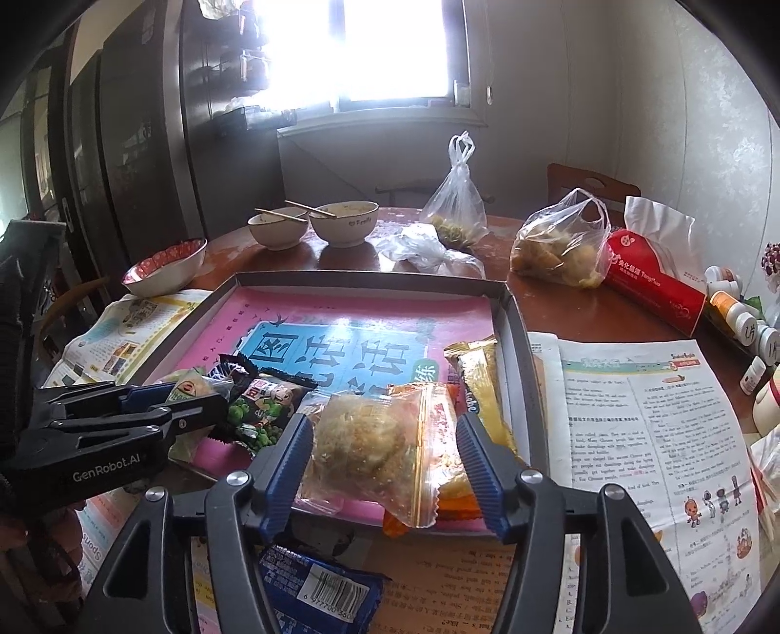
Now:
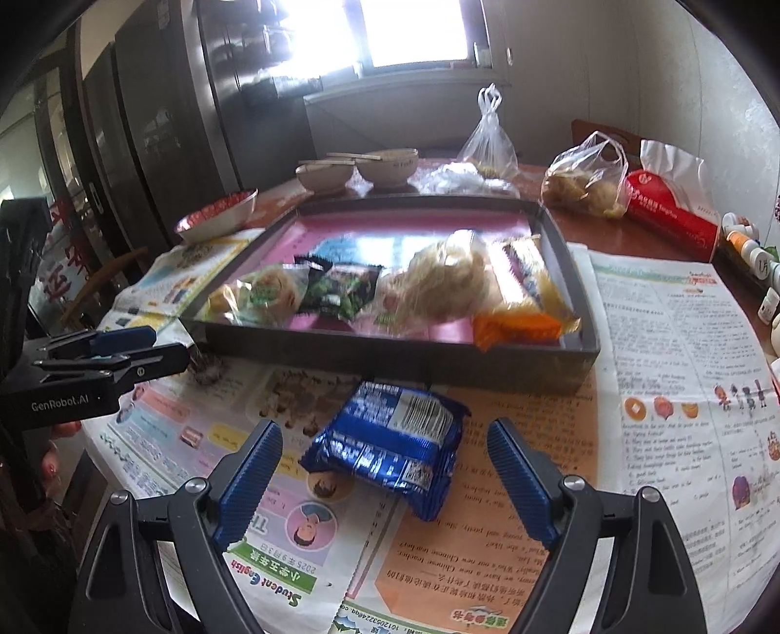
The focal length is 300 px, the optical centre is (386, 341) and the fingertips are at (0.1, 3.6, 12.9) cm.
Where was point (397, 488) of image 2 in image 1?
out of view
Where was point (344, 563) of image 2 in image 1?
out of view
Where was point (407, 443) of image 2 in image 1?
[318, 616]
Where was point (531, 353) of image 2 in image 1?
[454, 536]
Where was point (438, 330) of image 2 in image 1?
[349, 504]
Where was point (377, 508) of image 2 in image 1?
out of view
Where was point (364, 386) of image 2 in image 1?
[274, 550]
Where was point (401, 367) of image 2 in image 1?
[319, 519]
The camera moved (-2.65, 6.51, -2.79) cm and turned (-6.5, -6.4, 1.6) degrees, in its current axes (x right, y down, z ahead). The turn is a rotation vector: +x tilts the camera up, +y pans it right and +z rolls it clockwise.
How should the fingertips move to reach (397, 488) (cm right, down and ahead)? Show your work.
Same point in image 1: out of view, so can't triangulate
Estimated depth ≈ 11.6 cm
Right of the camera ≈ 0.4 cm
Down from the camera ≈ 6.2 cm
From the fingertips = (right, down, depth) - fingertips = (0.4, 6.2, 11.6) - (0.1, 3.6, 12.9) = (0.3, 2.6, -1.3) cm
Between the fingers? no
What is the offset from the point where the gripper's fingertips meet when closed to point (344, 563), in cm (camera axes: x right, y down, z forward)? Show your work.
Same point in image 1: out of view, so can't triangulate
Estimated depth ≈ 11.1 cm
Right of the camera ≈ -2.0 cm
Down from the camera ≈ 10.4 cm
From the fingertips = (right, down, depth) - fingertips = (-2.0, 10.4, 11.1) - (0.1, 3.6, 12.9) = (-2.1, 6.8, -1.8) cm
Between the fingers? no
